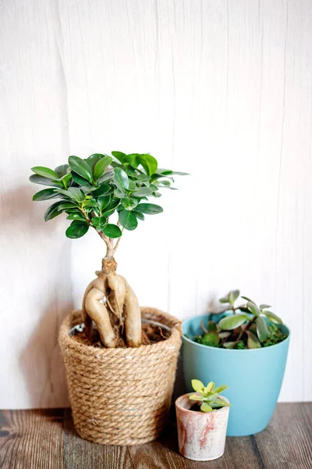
From the lens, the blue ceramic pot at (239,377) is about 911 millimetres away.
Taking depth into account, the woven rope basket at (122,384) and the pink weathered pot at (200,431) are 100 millimetres apart.
The camera is separated from the pink weathered pot at (200,431) by 873 millimetres.
The point at (210,172) appears at a camera distance of 971 millimetres.
The woven rope basket at (122,384) appears at a camera distance of 885 millimetres.
